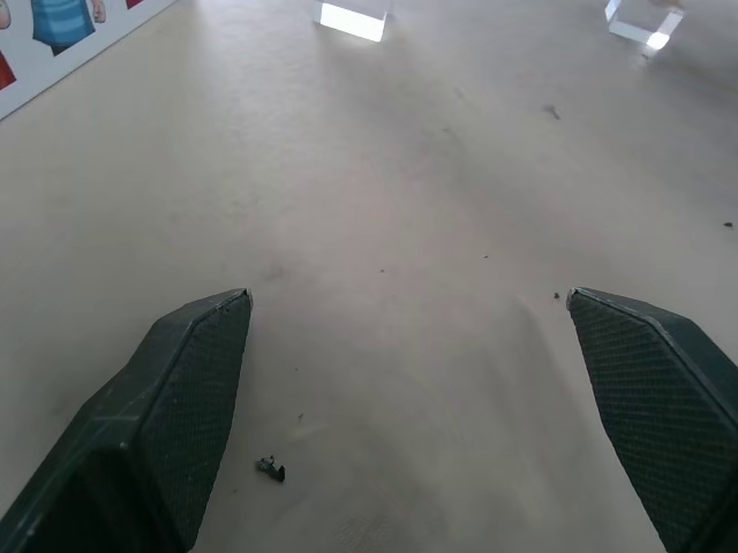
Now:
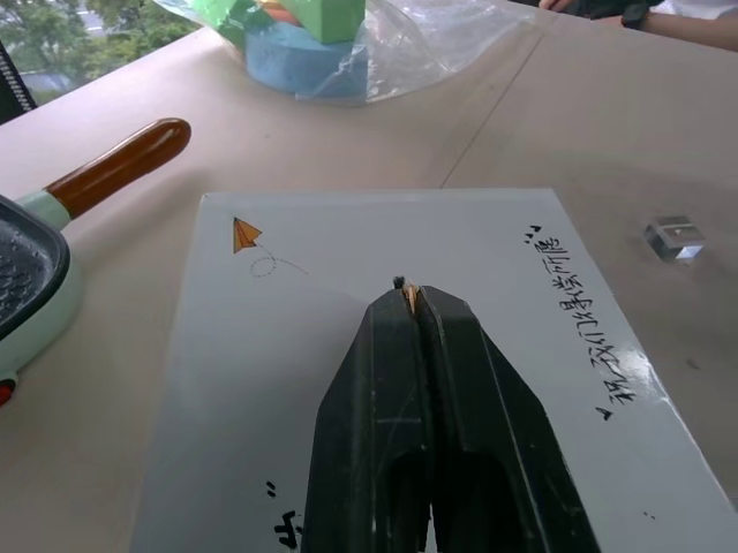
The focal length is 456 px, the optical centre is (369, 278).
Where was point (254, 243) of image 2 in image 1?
out of view
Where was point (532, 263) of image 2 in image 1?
out of view
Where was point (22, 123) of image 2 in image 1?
out of view
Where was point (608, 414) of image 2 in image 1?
moved
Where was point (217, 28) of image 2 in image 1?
out of view
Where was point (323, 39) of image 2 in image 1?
out of view
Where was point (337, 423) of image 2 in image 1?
on the gripper
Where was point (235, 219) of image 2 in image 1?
out of view
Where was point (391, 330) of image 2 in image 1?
on the gripper
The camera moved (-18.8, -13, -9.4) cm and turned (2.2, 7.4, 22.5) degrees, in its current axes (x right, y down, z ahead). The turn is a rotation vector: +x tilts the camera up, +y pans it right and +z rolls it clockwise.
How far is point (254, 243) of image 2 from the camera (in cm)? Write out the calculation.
In image 1: out of view, so can't triangulate
Depth ≈ 12.7 cm
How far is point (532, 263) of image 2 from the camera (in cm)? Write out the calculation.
In image 1: out of view, so can't triangulate
Depth ≈ 13.2 cm
